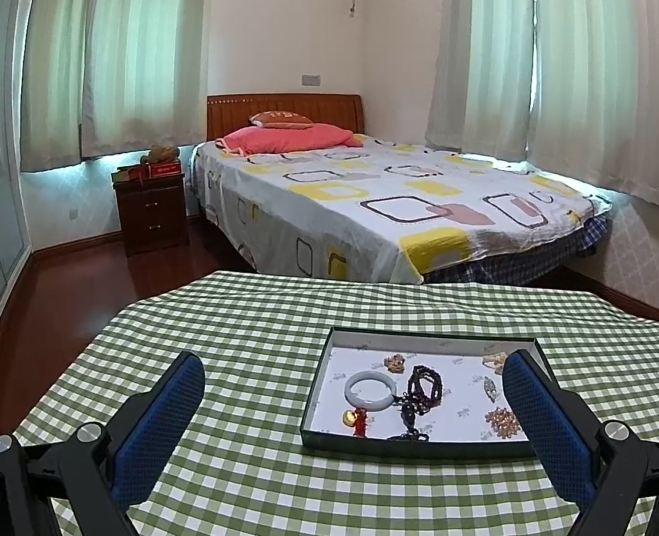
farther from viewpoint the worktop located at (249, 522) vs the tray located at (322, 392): the tray
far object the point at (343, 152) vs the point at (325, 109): the point at (325, 109)
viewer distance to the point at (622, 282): 1.5 meters
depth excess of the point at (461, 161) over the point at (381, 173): 0.4 meters
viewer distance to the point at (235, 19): 2.2 meters
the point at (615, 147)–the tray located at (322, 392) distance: 1.8 meters
